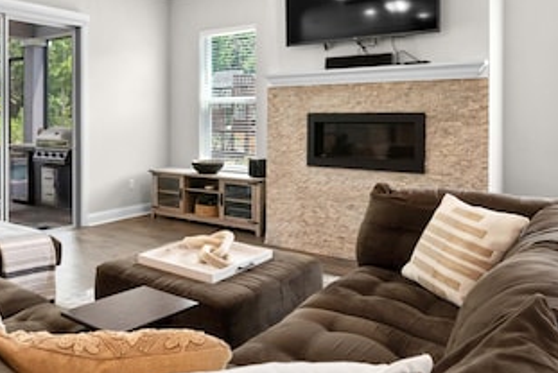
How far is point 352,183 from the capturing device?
460cm

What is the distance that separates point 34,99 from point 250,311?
151 inches

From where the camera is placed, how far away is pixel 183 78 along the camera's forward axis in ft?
21.3

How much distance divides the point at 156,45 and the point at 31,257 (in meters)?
4.05

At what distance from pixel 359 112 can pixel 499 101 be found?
112 cm

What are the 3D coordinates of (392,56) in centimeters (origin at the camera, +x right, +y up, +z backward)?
(89, 106, -434)

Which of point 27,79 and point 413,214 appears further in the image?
point 27,79

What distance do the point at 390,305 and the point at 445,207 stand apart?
577 mm

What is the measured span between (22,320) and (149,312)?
0.49 m

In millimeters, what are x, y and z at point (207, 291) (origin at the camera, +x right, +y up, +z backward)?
(-331, -458, -2418)

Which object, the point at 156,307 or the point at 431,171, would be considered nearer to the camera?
the point at 156,307

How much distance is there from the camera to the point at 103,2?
5.58 meters

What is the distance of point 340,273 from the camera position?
168 inches

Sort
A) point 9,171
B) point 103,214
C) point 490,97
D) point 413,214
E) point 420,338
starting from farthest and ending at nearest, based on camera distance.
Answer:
point 103,214, point 9,171, point 490,97, point 413,214, point 420,338

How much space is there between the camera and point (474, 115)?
13.3ft

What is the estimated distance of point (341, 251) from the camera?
15.3 feet

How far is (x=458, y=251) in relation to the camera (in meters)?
2.38

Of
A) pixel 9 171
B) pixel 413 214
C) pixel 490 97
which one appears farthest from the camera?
pixel 9 171

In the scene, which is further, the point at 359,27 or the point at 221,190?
the point at 221,190

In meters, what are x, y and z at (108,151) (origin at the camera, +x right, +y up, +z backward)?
(-1.97, 0.40, -5.90)

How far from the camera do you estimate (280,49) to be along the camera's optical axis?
4878 mm

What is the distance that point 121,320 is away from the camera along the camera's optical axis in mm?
1940

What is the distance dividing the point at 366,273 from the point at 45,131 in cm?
401
